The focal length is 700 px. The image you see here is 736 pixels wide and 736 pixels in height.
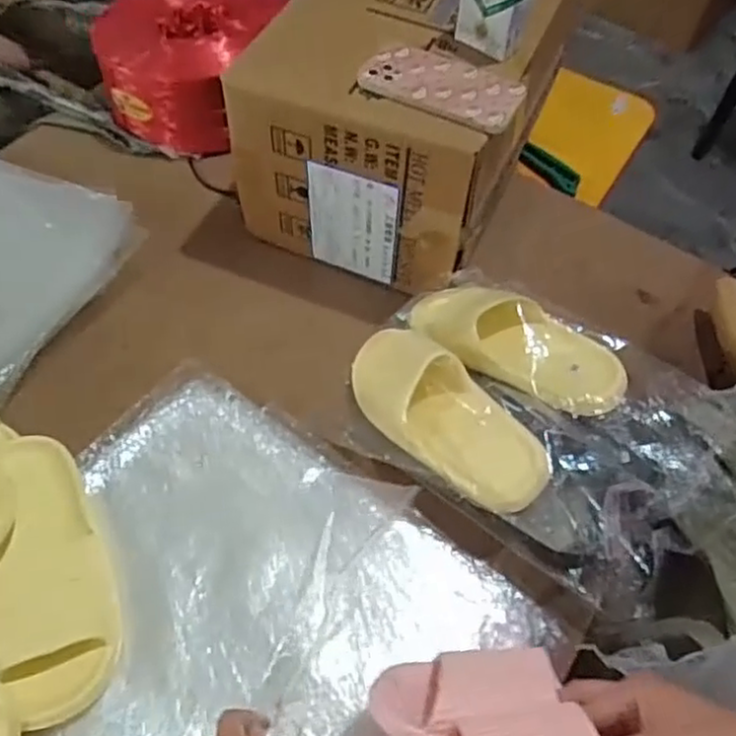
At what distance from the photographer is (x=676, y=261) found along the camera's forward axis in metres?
0.888

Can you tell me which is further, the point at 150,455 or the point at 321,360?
the point at 321,360

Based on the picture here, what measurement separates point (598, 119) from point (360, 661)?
0.863 metres

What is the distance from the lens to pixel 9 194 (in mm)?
854

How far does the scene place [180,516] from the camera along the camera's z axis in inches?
26.59

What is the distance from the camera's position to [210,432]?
710 mm

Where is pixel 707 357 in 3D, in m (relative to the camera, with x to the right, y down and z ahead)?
(0.403, -0.012, 0.836)

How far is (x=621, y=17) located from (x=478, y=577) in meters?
2.029

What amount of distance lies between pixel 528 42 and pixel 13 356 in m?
0.642

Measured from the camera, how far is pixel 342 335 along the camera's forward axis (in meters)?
0.824

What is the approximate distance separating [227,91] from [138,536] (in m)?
0.448

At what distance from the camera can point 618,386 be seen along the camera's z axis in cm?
67.5

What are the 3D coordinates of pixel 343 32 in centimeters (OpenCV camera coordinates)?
(-2.6, -35.8, 75.1)

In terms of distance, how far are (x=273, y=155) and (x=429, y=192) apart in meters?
0.178

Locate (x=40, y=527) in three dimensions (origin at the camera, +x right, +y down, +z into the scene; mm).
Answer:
(-291, 142, 627)

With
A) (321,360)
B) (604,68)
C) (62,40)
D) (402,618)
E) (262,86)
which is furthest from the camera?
(604,68)

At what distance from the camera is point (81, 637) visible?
1.943 feet

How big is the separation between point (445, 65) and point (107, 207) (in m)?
0.418

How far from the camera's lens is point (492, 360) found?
704 millimetres

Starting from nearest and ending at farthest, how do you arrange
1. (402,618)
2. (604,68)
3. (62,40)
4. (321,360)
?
(402,618) < (321,360) < (62,40) < (604,68)

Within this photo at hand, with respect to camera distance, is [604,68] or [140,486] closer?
[140,486]

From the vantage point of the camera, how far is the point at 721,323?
79.3cm
